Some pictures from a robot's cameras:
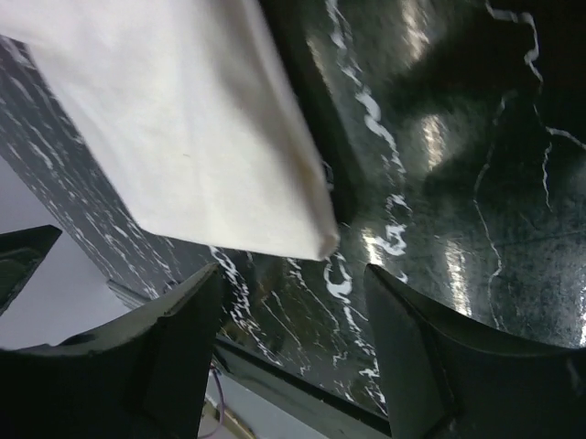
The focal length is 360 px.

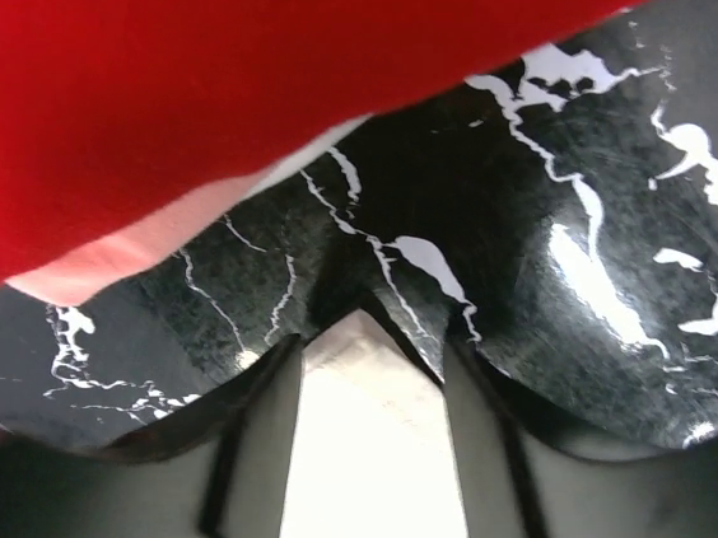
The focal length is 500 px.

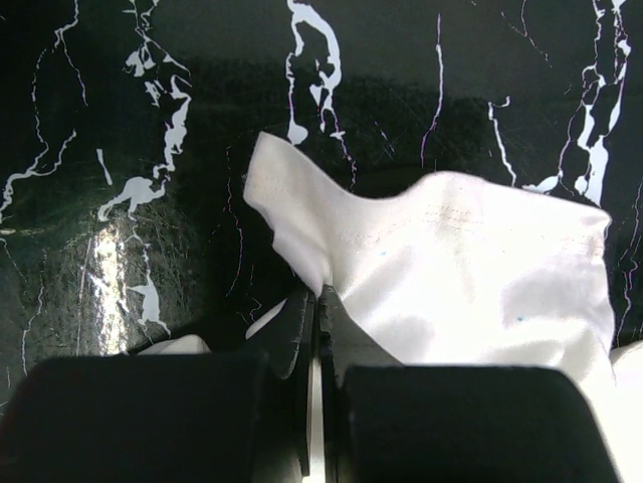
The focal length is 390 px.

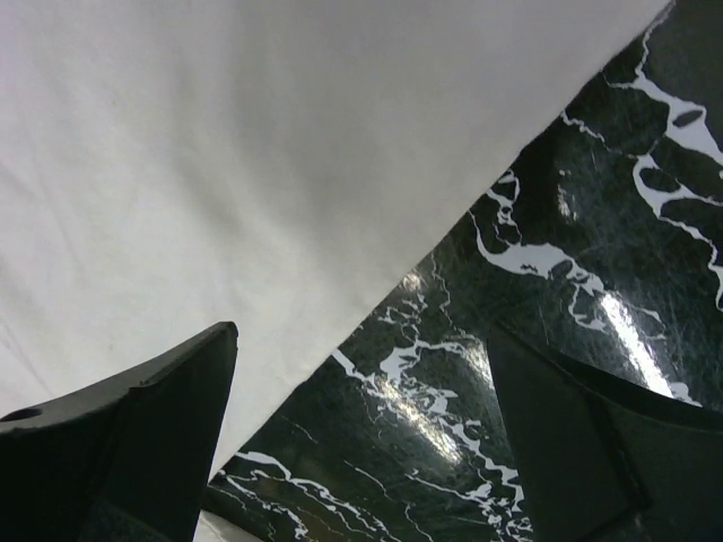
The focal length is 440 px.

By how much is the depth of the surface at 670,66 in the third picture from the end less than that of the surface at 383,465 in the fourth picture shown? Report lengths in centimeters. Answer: 16.0 cm
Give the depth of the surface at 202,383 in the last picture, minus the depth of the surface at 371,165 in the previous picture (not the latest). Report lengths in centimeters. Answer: -3.0 cm
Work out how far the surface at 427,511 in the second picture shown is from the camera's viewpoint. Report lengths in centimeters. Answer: approx. 18.0 cm
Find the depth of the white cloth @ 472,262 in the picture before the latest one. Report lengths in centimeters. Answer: approx. 16.7 cm
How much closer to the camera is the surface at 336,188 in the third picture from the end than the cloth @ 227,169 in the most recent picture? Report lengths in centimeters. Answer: 2.7 cm
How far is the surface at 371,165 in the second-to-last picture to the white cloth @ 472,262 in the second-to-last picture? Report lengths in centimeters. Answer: approx. 6.2 cm
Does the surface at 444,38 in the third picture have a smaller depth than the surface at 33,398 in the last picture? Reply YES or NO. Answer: YES
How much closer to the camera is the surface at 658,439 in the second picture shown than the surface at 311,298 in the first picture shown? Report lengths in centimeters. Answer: 12.4 cm
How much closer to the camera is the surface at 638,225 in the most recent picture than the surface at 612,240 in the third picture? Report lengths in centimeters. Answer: 4.1 cm
